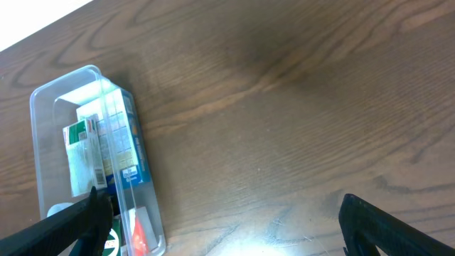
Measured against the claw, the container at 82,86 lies left.
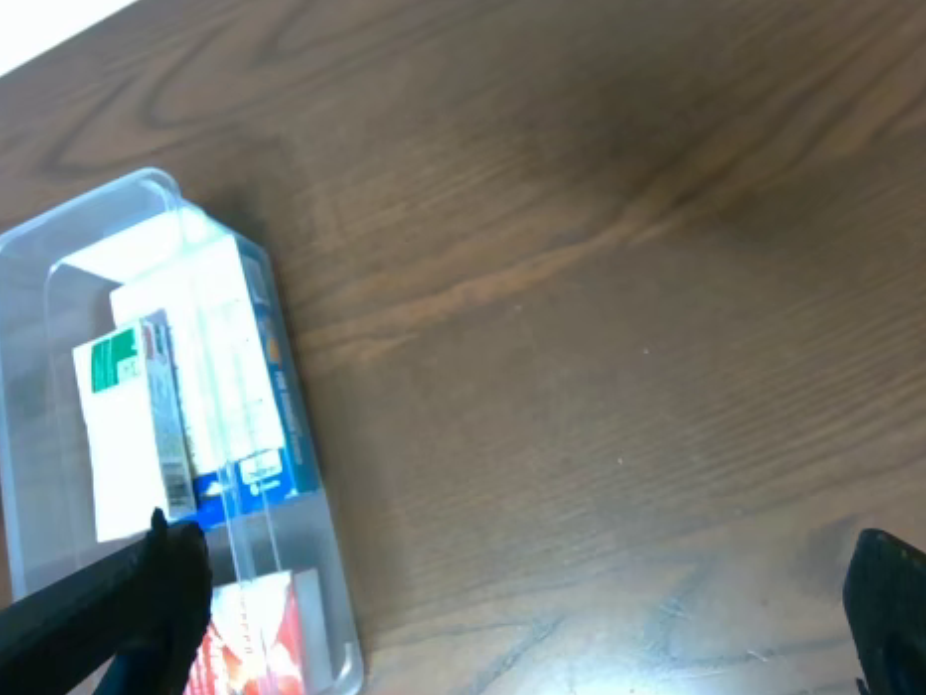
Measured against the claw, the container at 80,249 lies left.
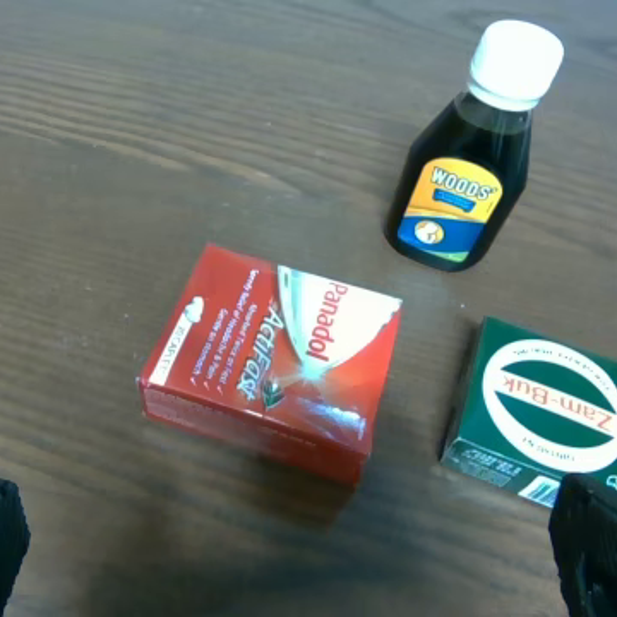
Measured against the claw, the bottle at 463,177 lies right.
